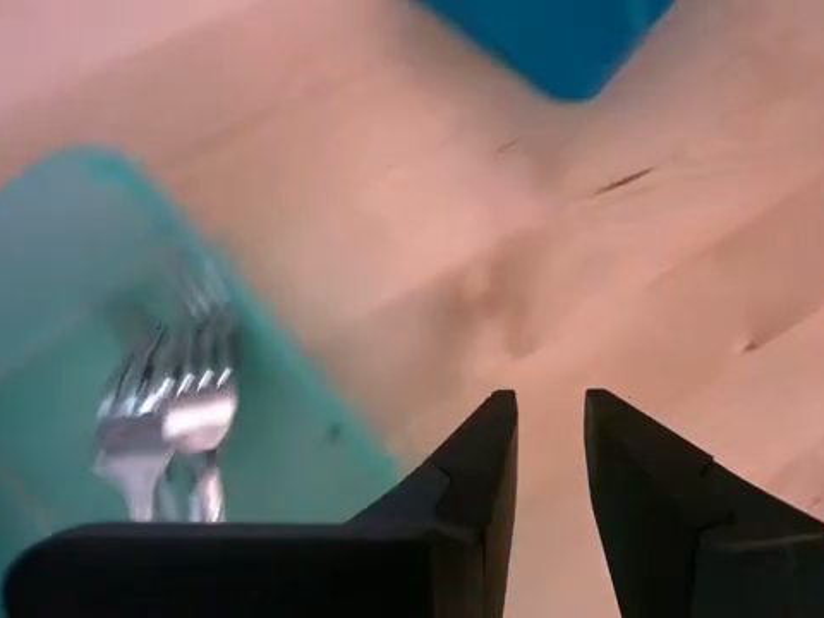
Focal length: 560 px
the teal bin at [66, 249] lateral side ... left
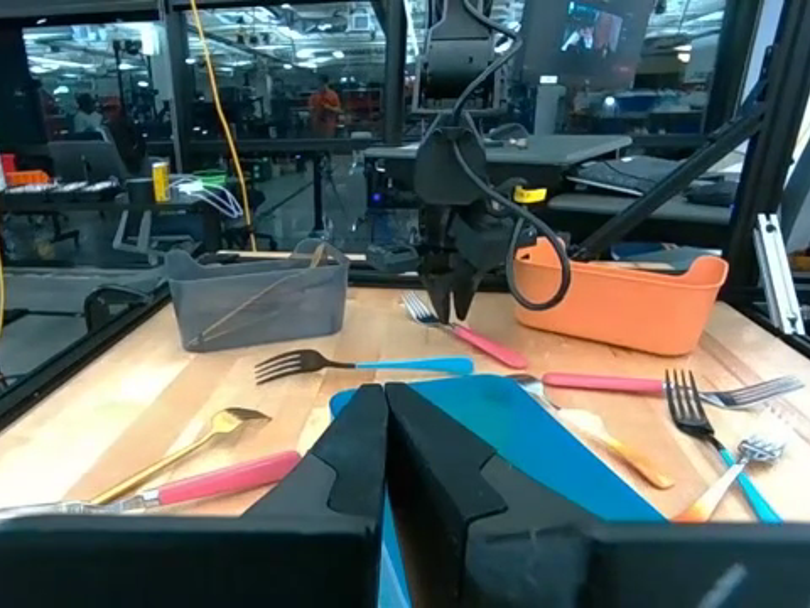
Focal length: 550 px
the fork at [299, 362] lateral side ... left
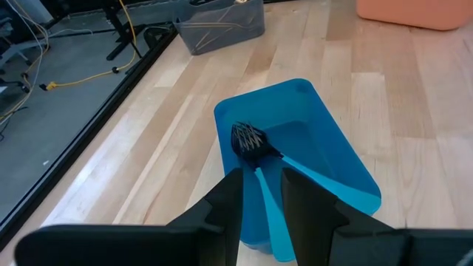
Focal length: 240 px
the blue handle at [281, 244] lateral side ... right
